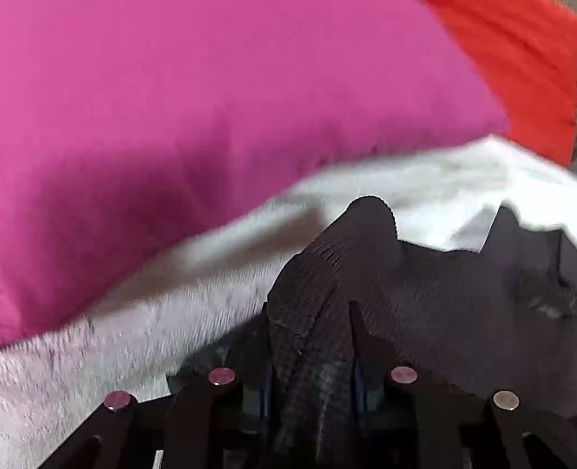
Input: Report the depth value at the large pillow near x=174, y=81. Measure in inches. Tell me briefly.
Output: Somewhere near 5.4 in.
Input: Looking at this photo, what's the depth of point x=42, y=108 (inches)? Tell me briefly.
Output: 5.0 in from the camera.
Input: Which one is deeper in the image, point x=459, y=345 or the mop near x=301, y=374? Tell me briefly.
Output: I don't see a mop.
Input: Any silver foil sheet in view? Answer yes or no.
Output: no
